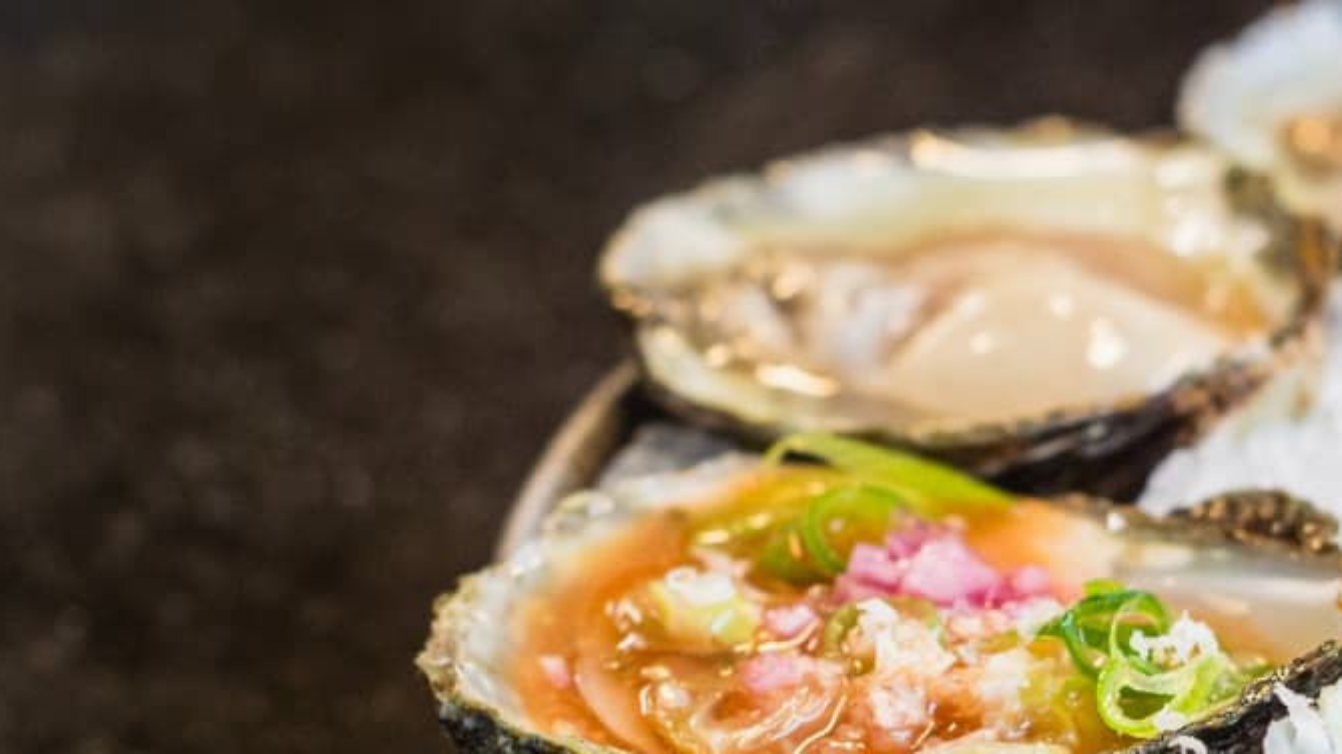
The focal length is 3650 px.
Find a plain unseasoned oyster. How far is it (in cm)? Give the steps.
Position in the image: (975, 299)
Opposite edges: (610, 293), (1320, 293)
Span in the image = 1320 - 610 = 710 px
Physical span ≈ 8.3 cm
Distance from the camera = focal length · physical span / span in the image = 3650 · 8.3 / 710 = 42.7 cm
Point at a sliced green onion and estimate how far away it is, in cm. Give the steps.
Position in the image: (893, 474)
Opposite edges: (775, 442), (1005, 504)
Span in the image = √((1005 - 775)² + (504 - 442)²) = 238 px
Physical span ≈ 2.4 cm
Distance from the camera = focal length · physical span / span in the image = 3650 · 2.4 / 238 = 36.8 cm
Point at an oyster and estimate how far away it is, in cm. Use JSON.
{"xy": [895, 670], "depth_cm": 33.9}
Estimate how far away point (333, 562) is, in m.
0.493
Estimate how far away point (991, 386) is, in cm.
41.2
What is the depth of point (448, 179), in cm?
60.5
